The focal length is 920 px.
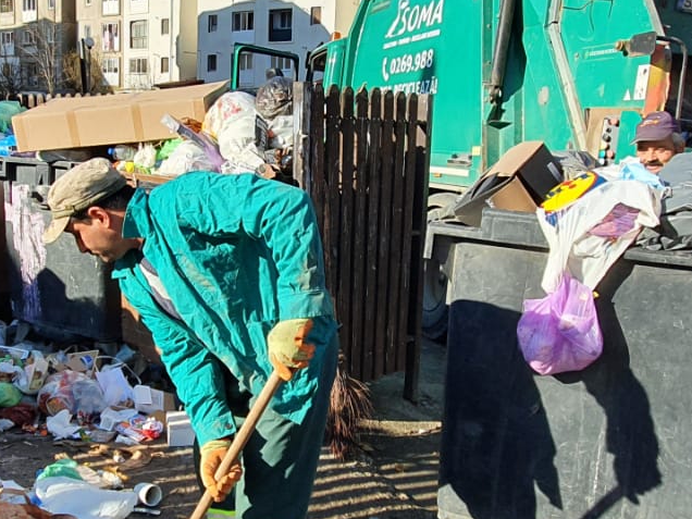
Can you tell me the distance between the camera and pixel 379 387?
18.6 feet

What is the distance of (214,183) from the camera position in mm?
2449

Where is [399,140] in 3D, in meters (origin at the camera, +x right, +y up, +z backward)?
(0.28, 0.65, -5.14)

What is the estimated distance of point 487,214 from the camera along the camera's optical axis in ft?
9.91

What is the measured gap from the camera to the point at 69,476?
3.65 meters

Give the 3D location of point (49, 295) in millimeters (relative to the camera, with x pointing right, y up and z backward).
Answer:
(-1898, -230, -5744)

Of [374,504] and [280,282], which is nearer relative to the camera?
[280,282]

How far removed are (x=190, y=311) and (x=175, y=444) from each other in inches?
76.4

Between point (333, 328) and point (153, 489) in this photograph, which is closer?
point (333, 328)

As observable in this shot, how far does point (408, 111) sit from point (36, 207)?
96.6 inches

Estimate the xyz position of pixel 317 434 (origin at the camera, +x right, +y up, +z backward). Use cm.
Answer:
(-9, -49, -258)

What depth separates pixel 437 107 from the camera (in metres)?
6.90

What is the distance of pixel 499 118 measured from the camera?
242 inches

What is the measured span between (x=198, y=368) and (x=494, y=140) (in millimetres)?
3954

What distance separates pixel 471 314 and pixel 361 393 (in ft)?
5.71

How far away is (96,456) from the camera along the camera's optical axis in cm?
415

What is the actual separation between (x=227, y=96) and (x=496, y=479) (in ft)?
9.10

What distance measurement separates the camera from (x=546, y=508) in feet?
9.64

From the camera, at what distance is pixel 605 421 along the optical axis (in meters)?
2.84

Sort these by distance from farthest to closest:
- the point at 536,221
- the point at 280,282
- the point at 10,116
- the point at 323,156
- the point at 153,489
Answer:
the point at 10,116 → the point at 323,156 → the point at 153,489 → the point at 536,221 → the point at 280,282

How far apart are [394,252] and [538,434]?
95.3 inches

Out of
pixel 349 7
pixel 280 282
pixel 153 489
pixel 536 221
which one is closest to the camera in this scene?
pixel 280 282
